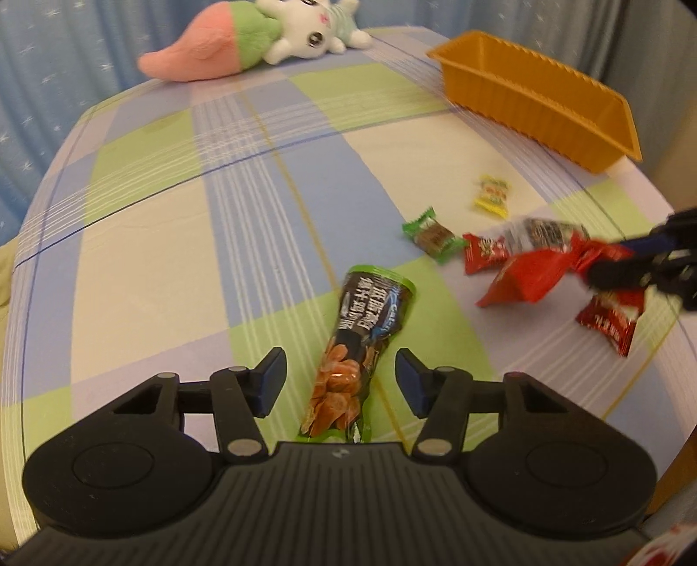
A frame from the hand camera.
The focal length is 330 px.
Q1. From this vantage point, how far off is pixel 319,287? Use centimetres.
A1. About 22.0 cm.

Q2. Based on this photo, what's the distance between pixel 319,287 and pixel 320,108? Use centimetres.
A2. I get 24.2 cm.

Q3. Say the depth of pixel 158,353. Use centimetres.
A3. 19.4 cm or so.

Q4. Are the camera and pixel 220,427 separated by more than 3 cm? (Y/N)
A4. Y

